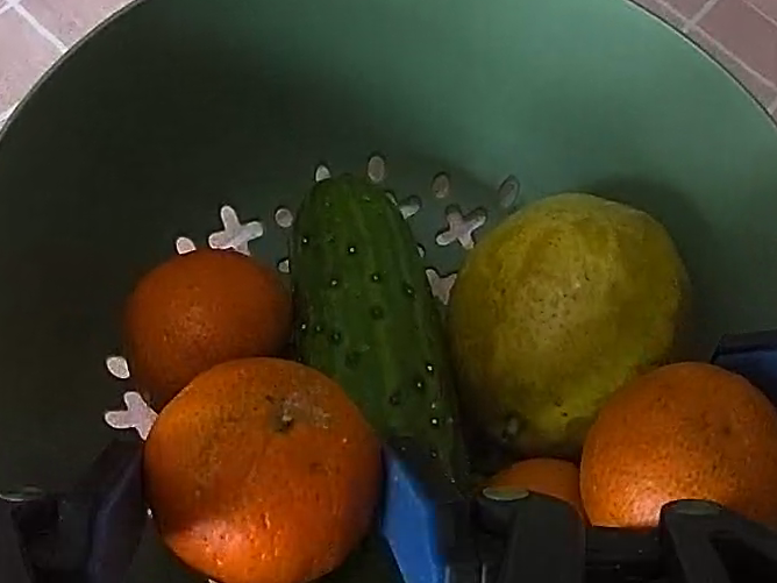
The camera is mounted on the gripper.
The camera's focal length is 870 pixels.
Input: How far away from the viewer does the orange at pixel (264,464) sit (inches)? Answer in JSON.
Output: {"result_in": 5.4}
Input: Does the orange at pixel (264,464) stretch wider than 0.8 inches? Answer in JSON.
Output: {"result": true}
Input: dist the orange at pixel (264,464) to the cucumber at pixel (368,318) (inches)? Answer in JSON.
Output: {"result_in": 2.9}
